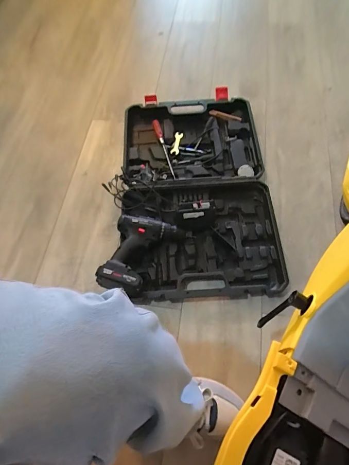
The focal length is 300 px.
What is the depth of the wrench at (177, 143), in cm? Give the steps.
Edges: (180, 132), (174, 155)
Real size across the view ≈ 7.5 cm
Size in the image = √((180 - 174)² + (155 - 132)²) = 24 px
Depth = focal length × real size / size in the image = 300 × 7.5 / 24 = 93.8 cm
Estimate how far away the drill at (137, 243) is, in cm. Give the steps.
Edges: (161, 221), (129, 297)
Real size across the view ≈ 20.6 cm
Size in the image = √((161 - 129)² + (297 - 221)²) = 82 px
Depth = focal length × real size / size in the image = 300 × 20.6 / 82 = 75.4 cm
